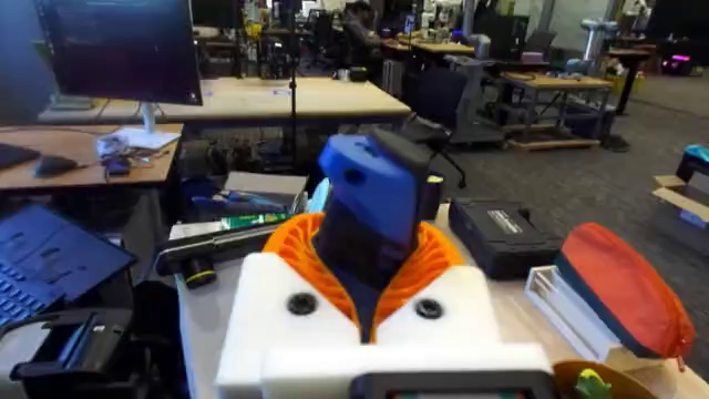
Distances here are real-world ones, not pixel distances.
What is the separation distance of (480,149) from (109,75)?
3.455m

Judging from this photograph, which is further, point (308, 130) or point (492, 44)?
point (492, 44)

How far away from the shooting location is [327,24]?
17.666ft

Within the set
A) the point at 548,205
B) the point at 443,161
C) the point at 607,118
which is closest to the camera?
the point at 548,205

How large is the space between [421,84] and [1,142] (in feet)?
8.061

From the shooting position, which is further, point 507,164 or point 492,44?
point 492,44

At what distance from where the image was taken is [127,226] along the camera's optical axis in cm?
119.9

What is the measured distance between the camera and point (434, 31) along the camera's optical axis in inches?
200.23

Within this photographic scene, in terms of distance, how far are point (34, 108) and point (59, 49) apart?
140.8 centimetres

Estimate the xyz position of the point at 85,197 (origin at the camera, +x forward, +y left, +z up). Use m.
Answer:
(1.230, 0.832, -0.013)

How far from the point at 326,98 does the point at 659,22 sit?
220.59 inches

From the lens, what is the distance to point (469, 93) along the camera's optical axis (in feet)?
14.556

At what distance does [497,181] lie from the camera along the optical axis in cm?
347.7

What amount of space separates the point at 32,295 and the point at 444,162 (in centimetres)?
347.4

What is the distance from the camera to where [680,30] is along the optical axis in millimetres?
5621

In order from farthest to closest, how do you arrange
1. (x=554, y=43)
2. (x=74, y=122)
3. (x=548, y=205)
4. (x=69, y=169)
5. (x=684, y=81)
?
1. (x=684, y=81)
2. (x=554, y=43)
3. (x=548, y=205)
4. (x=74, y=122)
5. (x=69, y=169)

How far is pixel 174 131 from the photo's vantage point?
1660mm

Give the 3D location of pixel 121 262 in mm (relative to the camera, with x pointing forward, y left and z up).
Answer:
(705, 415, -120)

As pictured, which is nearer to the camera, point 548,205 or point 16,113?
point 16,113

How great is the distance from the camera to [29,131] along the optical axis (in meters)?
1.540

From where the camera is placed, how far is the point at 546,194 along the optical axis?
10.803ft

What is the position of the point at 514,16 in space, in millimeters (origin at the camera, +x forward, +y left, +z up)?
(4697, -1802, 2065)

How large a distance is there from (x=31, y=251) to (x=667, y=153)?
5402 mm
